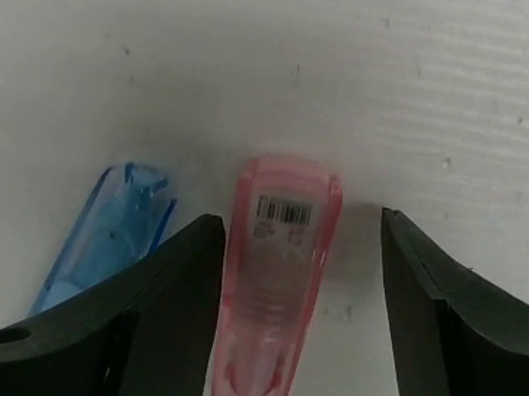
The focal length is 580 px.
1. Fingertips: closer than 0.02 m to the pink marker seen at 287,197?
Yes
